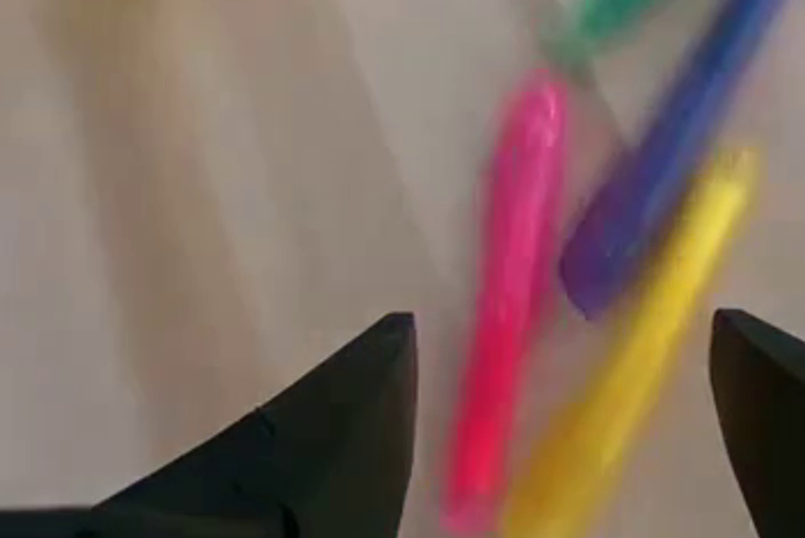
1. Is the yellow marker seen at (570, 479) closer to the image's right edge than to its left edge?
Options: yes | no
yes
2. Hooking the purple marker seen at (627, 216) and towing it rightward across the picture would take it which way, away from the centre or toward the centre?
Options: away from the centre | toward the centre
away from the centre
